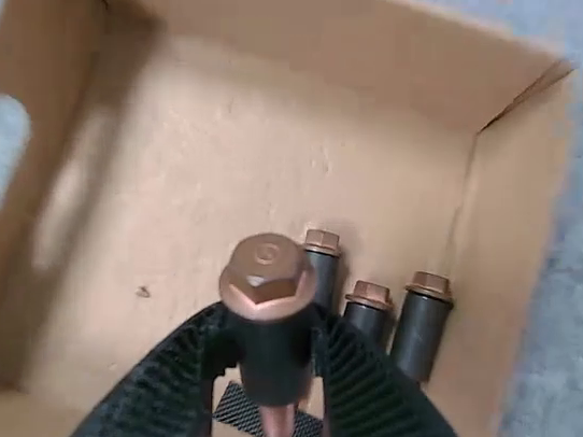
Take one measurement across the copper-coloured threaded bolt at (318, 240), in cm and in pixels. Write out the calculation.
Real size ≈ 1.4 cm
Edges: (306, 238), (338, 245)
Size in pixels = √((338 − 306)² + (245 − 238)²) = 33 px
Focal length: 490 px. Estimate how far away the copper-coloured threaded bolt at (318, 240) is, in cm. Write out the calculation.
Depth = focal length × real size / size in pixels = 490 × 1.4 / 33 = 20.8 cm
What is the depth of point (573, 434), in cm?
21.3
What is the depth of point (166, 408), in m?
0.09
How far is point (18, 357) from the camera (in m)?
0.20
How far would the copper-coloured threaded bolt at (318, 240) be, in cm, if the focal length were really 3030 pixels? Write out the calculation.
Depth = focal length × real size / size in pixels = 3030 × 1.4 / 33 = 128.5 cm
